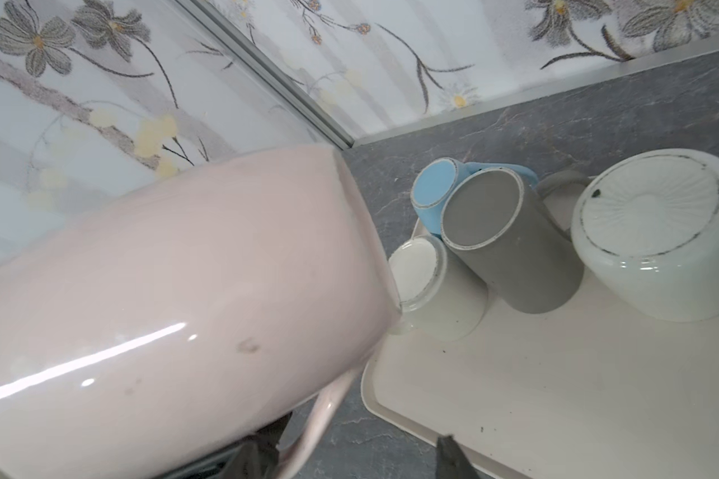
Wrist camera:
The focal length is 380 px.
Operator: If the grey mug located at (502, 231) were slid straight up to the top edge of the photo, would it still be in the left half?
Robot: no
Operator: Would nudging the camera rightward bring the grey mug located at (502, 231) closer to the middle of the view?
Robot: yes
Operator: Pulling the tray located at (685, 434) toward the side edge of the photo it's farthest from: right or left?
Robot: left
